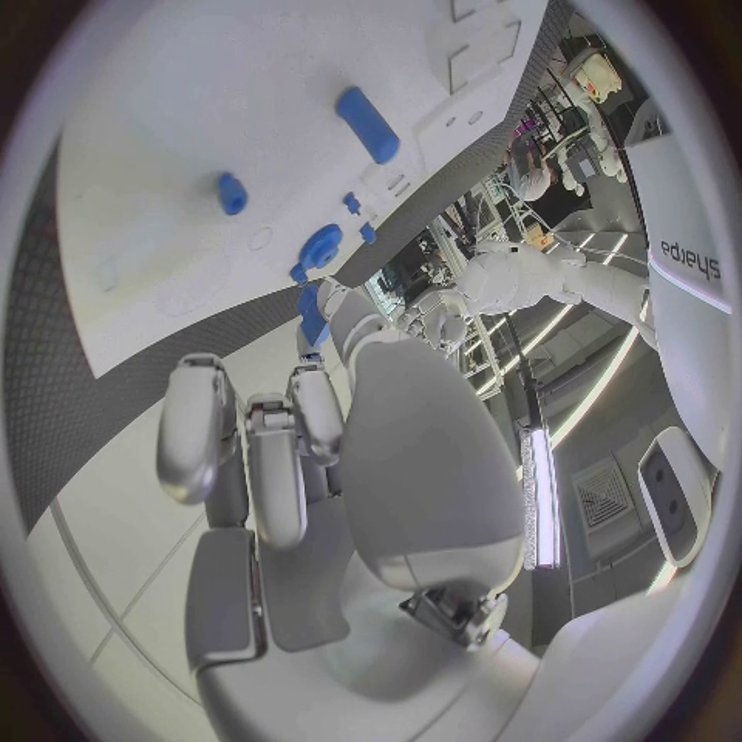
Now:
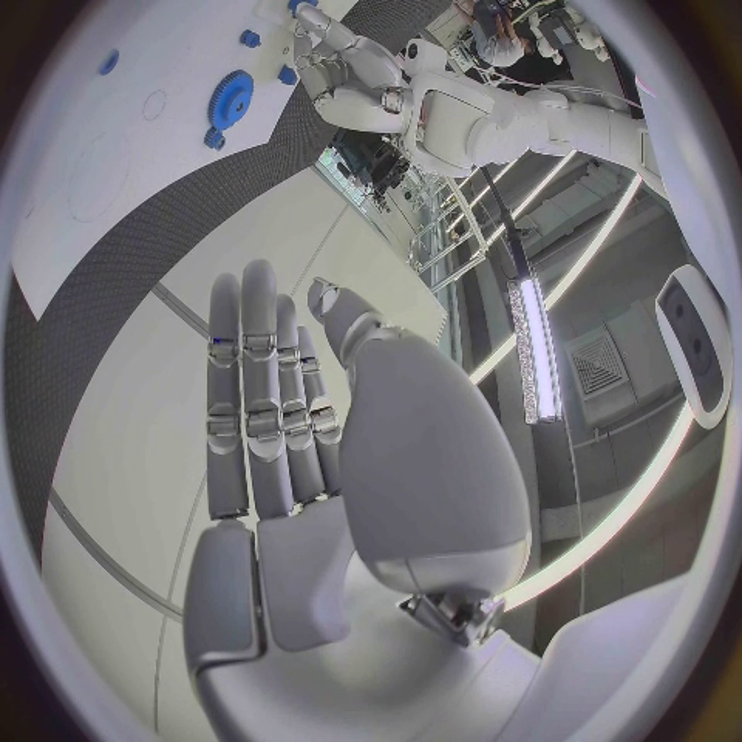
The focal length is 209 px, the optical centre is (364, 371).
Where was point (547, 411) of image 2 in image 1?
[546, 558]
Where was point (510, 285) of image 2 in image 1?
[523, 433]
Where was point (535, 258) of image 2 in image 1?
[548, 387]
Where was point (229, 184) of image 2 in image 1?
[293, 300]
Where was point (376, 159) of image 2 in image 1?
[411, 281]
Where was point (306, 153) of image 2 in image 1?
[358, 278]
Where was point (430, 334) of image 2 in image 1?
hidden
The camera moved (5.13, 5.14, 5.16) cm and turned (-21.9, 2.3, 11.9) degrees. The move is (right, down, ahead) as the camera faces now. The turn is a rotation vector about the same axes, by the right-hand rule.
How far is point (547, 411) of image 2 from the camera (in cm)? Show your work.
In image 1: (546, 558)
Lens distortion: too large to triangulate
Estimated depth ≈ 42.6 cm
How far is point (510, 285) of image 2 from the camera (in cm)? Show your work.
In image 1: (523, 433)
Lens distortion: too large to triangulate
Estimated depth ≈ 56.8 cm
